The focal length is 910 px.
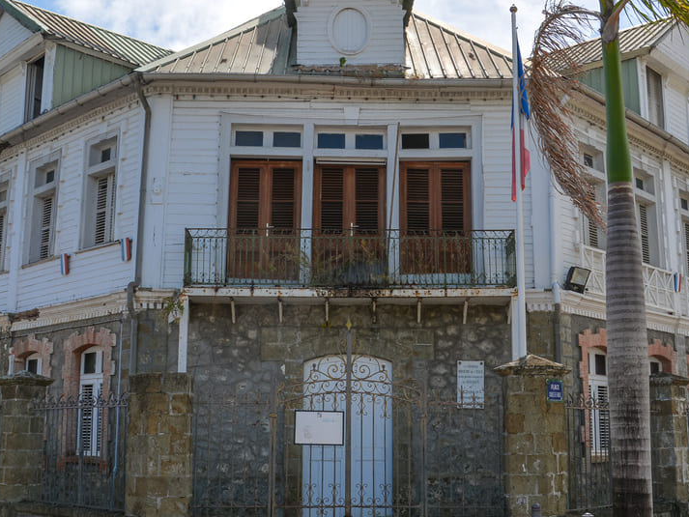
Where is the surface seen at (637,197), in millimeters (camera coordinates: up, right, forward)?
(1224, 5886, 18257)

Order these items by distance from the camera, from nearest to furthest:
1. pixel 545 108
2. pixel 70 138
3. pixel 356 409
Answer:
pixel 545 108, pixel 356 409, pixel 70 138

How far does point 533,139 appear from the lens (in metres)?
13.6

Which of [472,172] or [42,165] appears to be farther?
[42,165]

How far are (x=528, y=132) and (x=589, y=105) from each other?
2.18 metres

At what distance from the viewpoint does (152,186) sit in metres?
15.4

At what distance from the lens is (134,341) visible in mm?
14845

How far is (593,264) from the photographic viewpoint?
16.1 metres

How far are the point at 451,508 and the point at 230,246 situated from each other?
584 cm

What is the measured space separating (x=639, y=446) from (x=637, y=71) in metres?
13.7

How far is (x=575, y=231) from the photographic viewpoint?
1574 centimetres

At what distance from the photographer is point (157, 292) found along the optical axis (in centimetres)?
1496

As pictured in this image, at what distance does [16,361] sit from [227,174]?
6260 mm

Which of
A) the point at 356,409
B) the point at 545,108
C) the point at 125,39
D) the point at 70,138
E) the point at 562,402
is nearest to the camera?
the point at 545,108

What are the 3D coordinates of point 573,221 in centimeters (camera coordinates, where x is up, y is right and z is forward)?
(64, 397, 1575)

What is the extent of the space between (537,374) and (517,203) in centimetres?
331

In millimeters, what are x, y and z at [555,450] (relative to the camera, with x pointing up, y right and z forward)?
(-2389, 2619, 11370)

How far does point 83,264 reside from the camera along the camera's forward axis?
1654 cm

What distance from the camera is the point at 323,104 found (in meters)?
15.7

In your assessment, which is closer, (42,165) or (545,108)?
(545,108)

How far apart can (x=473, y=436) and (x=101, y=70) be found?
10109 millimetres

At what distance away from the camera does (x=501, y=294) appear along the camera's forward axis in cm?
1452
